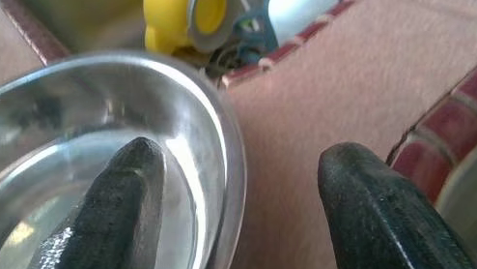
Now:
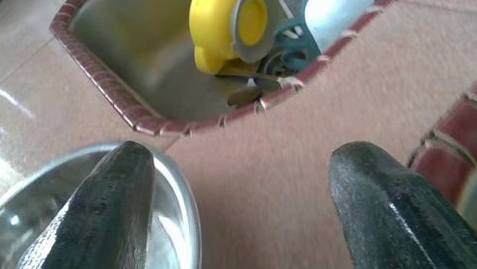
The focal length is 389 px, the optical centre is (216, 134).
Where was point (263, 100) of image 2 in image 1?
[225, 77]
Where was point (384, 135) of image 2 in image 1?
[362, 125]
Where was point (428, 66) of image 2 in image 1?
[409, 58]
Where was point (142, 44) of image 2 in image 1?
[88, 16]
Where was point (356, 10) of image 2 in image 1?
[320, 8]
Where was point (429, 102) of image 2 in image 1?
[411, 94]
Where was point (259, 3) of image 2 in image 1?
out of view
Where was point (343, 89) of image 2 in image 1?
[317, 73]
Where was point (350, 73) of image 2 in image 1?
[326, 57]
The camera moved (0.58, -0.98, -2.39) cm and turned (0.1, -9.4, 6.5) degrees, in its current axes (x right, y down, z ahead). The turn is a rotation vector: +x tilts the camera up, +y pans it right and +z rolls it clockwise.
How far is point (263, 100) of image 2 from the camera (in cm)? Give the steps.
Match in image 1: (225, 77)
Lens distortion: small
Corrected for the turn = (225, 77) rotated by (-0.1, 9.4, -6.5) degrees = (283, 72)
Shift in y = 72 - 100 = -28 px
Pixels from centre = 72 - 134 = -62 px
Depth = (focal length · move down - pixels from centre · move ahead) / shift = (389 · (-0.98) - (-62) · (-2.39)) / (-28) = (-381.22 - 148.18) / (-28) = -529.4 / (-28) = 18.9 cm
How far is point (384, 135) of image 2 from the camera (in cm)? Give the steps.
Match in image 1: (362, 125)
Lens distortion: small
Corrected for the turn = (362, 125) rotated by (-0.1, 9.4, -6.5) degrees = (438, 103)
Shift in x = 438 - 384 = 54 px
Pixels from centre = 438 - 216 = 222 px
Depth = (focal length · move right - pixels from centre · move ahead) / shift = (389 · 0.58 - 222 · (-2.39)) / 54 = (225.62 - (-530.58)) / 54 = 756.2 / 54 = 14.0 cm
